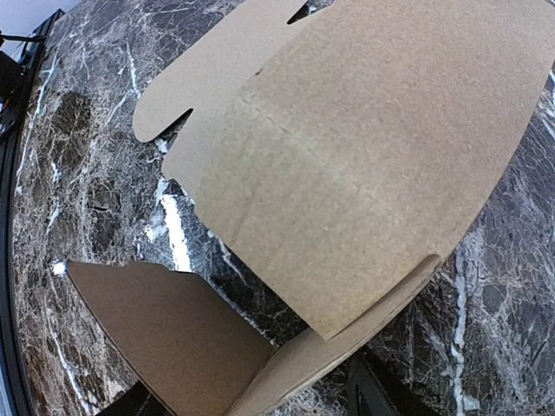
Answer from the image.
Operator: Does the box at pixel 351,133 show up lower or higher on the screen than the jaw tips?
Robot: higher
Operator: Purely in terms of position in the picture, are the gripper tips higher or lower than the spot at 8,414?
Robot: higher
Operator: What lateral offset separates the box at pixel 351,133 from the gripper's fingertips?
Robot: 16 mm right
